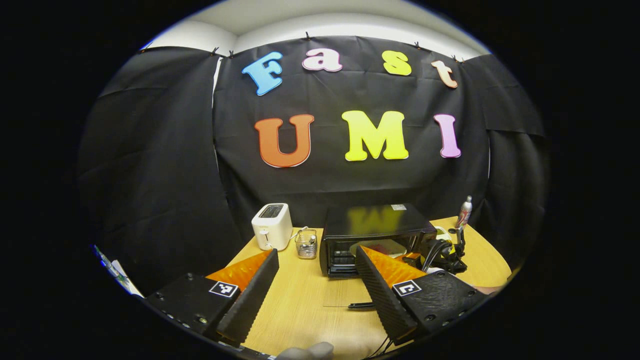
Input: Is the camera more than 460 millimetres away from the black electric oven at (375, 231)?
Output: no
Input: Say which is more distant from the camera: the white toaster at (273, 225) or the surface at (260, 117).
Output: the surface at (260, 117)
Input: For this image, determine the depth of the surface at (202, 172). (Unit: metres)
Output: 0.608 metres
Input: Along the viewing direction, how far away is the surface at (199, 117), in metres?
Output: 0.554 metres
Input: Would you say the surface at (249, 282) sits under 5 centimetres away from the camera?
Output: no
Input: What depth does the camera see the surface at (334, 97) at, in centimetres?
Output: 66.9 centimetres
